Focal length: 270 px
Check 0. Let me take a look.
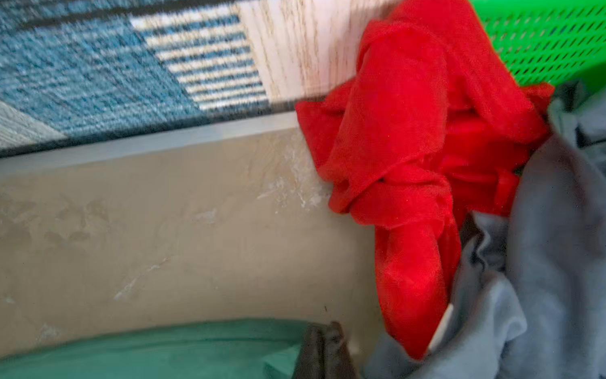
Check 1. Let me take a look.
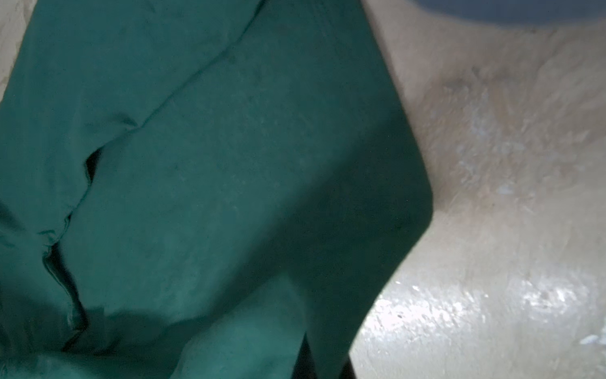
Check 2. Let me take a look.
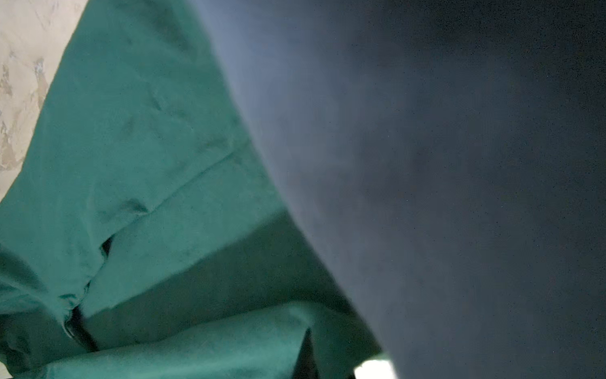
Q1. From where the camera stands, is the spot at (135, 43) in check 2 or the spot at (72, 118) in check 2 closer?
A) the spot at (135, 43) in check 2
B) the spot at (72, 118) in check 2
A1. A

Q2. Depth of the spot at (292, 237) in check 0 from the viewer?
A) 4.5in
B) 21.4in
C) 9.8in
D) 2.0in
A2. C

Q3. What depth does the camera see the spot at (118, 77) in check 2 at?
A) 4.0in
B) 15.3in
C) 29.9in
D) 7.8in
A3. D

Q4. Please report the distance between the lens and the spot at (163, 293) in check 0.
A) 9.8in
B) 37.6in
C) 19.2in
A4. A

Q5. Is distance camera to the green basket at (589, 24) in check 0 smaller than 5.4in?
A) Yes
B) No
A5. B

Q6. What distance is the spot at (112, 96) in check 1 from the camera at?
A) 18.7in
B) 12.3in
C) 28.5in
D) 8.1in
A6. D

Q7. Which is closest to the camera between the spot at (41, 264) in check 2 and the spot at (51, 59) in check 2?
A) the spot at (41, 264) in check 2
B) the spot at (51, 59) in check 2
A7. B

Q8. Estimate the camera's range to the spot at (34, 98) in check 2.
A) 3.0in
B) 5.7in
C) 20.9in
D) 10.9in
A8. D

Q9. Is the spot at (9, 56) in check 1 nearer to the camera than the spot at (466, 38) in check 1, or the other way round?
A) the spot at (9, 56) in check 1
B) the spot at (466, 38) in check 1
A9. B

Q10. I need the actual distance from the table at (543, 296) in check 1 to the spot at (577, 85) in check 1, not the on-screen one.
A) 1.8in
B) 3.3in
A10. B

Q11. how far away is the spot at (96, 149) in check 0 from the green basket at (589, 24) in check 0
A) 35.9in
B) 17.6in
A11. B

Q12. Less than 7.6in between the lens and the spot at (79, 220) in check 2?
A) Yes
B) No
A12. B

